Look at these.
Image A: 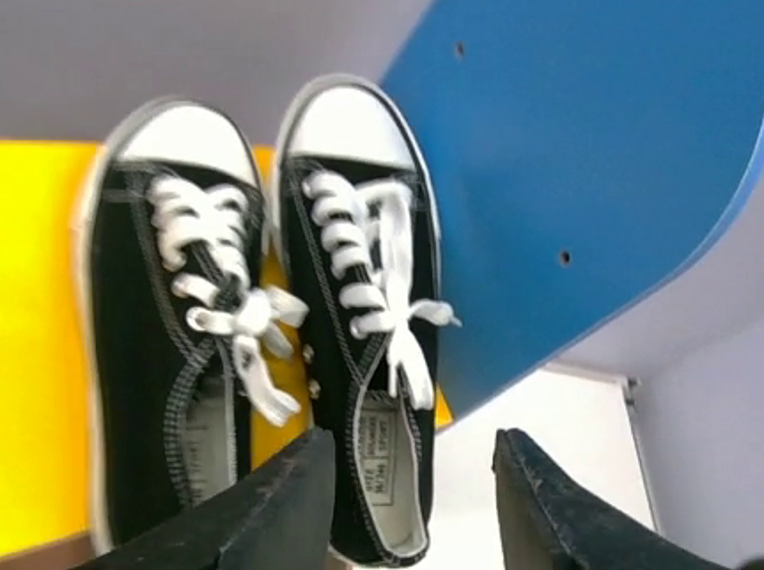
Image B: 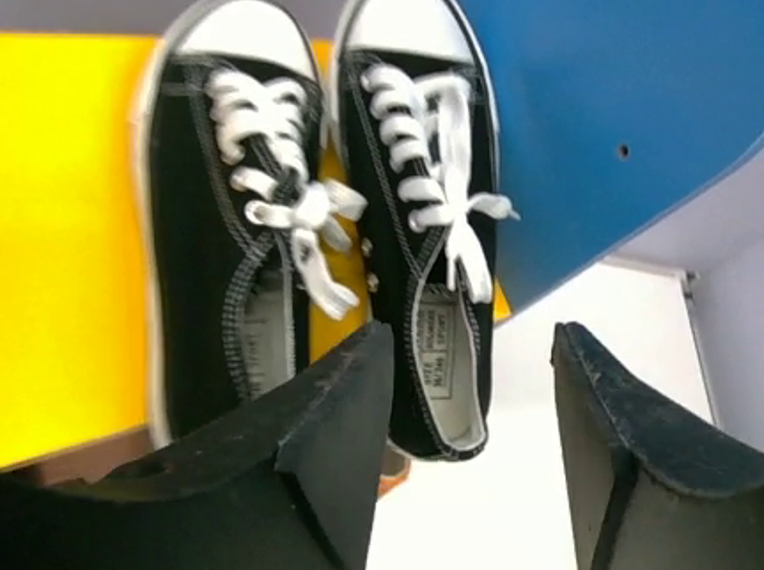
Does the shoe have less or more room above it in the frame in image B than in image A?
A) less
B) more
A
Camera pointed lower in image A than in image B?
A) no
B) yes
A
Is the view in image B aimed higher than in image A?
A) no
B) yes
A
